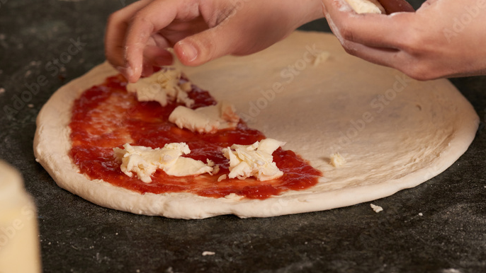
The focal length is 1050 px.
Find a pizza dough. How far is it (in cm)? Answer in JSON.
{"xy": [296, 116], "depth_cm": 85.5}
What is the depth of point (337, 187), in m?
0.760
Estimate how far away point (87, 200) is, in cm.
76.3
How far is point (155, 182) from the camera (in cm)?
76.5
